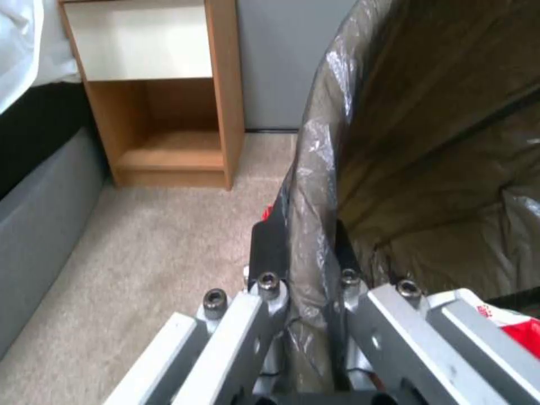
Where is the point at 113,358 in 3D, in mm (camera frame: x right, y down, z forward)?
(-318, 242, 567)

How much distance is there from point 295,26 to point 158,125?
0.59 m

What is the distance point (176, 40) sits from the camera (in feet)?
2.35

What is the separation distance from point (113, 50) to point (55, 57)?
0.436 ft

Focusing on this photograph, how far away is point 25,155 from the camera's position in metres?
0.64

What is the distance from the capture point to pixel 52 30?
688 millimetres

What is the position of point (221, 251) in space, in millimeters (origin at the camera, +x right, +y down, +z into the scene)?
(-128, 102, 749)

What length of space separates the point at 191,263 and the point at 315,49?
28.20 inches

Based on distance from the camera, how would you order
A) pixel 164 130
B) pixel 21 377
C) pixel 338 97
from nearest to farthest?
pixel 338 97
pixel 21 377
pixel 164 130

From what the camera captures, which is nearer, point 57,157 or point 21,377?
point 21,377

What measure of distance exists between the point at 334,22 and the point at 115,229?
2.877 feet

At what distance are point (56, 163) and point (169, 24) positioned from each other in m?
0.39

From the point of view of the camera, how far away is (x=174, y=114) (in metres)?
1.16

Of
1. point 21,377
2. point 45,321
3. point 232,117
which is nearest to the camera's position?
point 21,377

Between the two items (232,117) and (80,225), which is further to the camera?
(232,117)

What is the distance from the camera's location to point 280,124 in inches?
45.97

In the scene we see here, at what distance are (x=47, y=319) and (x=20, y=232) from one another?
157 mm

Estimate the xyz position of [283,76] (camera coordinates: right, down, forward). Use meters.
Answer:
(0.055, -0.359, 1.076)

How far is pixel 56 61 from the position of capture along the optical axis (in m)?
0.70

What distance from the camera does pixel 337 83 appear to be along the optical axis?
123 millimetres

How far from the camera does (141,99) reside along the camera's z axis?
1.08 m

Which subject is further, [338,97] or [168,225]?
[168,225]

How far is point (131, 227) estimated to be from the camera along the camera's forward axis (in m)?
0.82
